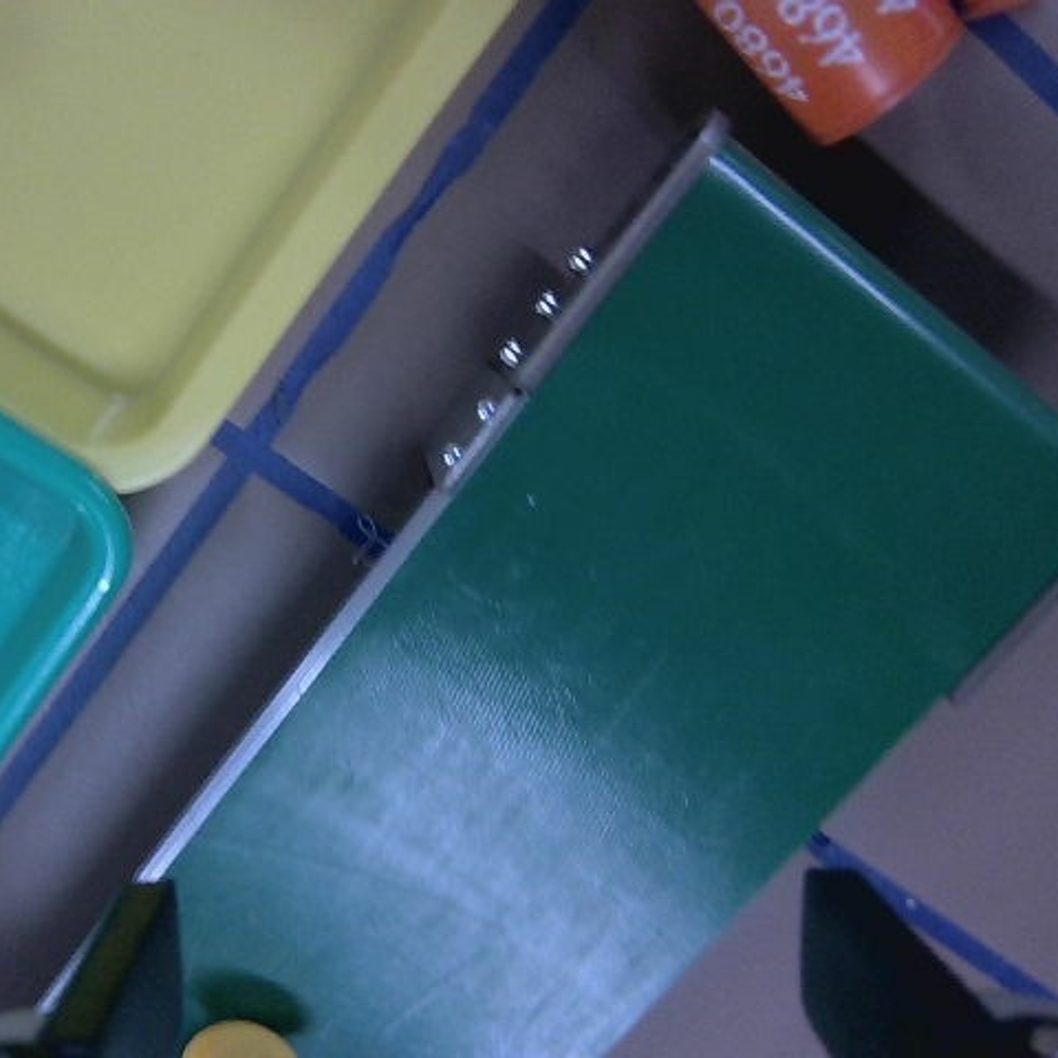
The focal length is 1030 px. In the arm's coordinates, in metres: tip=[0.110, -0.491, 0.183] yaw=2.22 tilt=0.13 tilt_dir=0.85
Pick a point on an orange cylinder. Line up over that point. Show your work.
Orange cylinder: at (840, 60)
Spot straight below the gripper: (440, 637)
Error right in the picture ≈ 0.108 m
Error up in the picture ≈ 0.147 m
Picture right, in the arm's axes = (cos(yaw), sin(yaw)) = (cos(2.22), sin(2.22)) = (-0.605, 0.797)
Picture up, in the arm's axes = (-sin(yaw), cos(yaw)) = (-0.797, -0.605)
Move = error right × picture right + error up × picture up = 0.108 × (-0.605, 0.797) + 0.147 × (-0.797, -0.605) = (-0.182, -0.003) m
Goal = tip + move = (0.110, -0.491) + (-0.182, -0.003) = (-0.072, -0.494) m
Distance to move = √((-0.182)² + (-0.003)²) = 0.182 m
Lined up already (within 0.02 m)? 0.182 ≥ 0.02, so no
